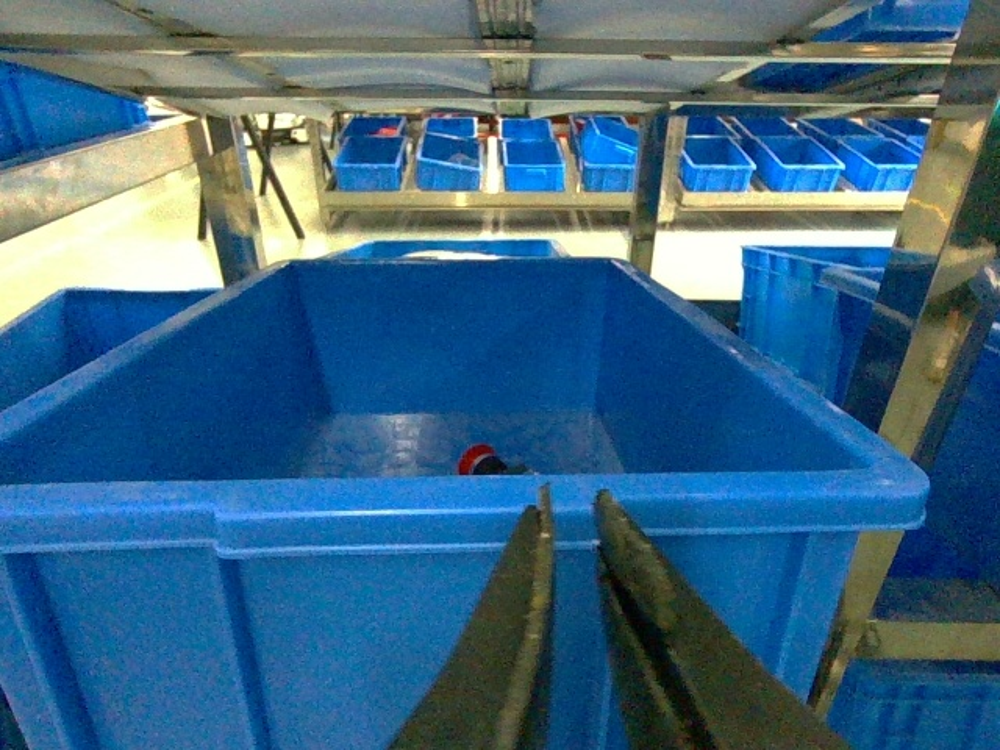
Question: Give the lateral move that would center the gripper on the deep blue crate at column 247, row 550. Give it in millimeters. Digits only. Positive means left.
Answer: +91

Question: Report the distance the deep blue crate at column 247, row 550 lies ahead of the fingertips along the gripper's heading. Give it in millimeters. Digits only.
Answer: 66

